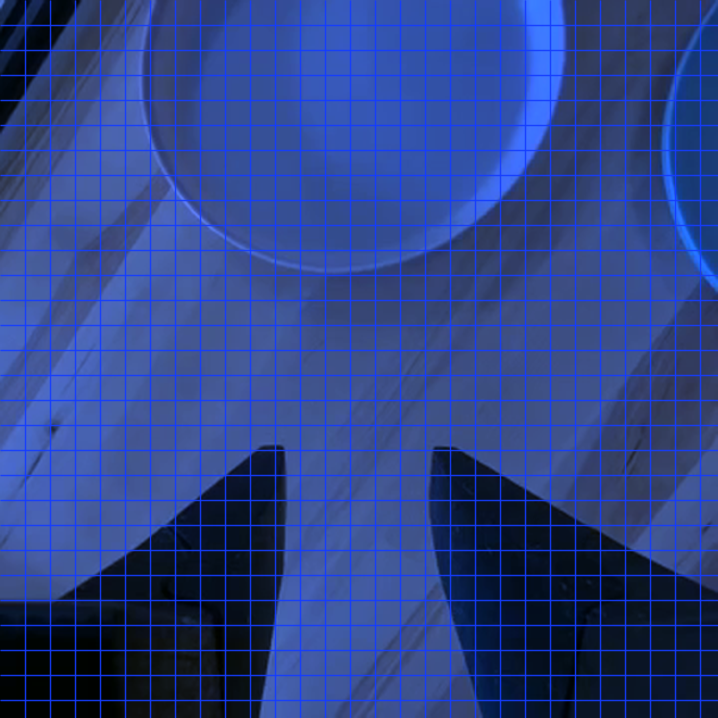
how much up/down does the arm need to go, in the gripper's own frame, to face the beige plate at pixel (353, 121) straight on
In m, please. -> up 0.060
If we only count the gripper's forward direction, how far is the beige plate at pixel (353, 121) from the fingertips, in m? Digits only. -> 0.225
